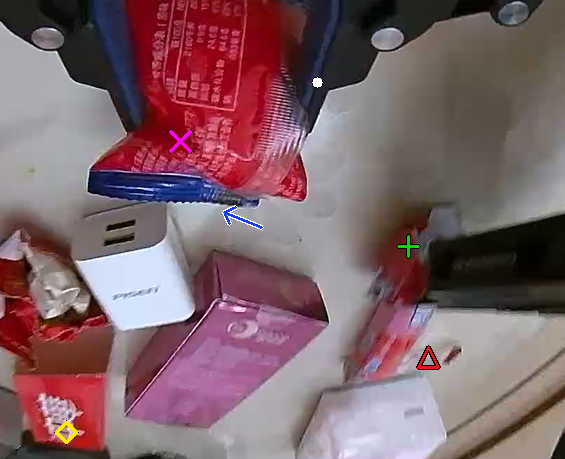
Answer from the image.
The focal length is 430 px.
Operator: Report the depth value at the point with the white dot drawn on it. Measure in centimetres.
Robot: ~9.6 cm
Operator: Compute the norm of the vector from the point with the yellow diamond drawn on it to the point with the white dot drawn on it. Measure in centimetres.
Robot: ~23.8 cm
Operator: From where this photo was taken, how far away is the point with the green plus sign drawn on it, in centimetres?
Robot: ~18.5 cm
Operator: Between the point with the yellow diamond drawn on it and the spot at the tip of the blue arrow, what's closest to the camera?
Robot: the spot at the tip of the blue arrow
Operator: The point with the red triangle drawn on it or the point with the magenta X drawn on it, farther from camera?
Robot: the point with the red triangle drawn on it
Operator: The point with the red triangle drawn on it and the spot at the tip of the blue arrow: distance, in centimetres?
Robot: ~21.2 cm
